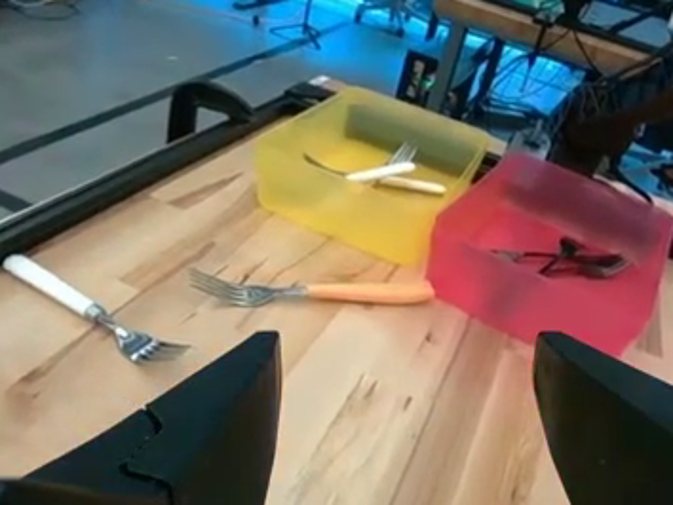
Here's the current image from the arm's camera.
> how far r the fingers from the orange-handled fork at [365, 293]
Looks like 394 millimeters.
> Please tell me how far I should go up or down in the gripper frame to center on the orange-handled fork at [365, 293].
It's 148 millimeters down.
